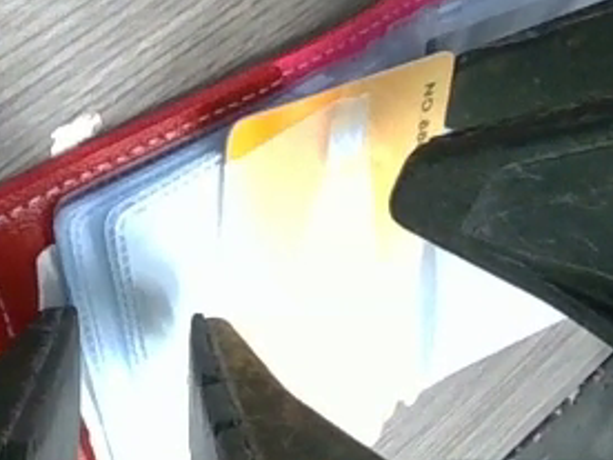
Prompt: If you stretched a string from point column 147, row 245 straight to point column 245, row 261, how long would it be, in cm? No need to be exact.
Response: Approximately 2 centimetres

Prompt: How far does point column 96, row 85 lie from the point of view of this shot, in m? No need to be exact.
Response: Approximately 0.14 metres

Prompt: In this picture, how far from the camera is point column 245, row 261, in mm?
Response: Approximately 161 millimetres

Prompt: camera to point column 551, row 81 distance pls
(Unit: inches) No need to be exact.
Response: Approximately 7 inches

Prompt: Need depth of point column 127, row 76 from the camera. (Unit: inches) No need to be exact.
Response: Approximately 5 inches

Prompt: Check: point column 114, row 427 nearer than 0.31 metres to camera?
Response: Yes

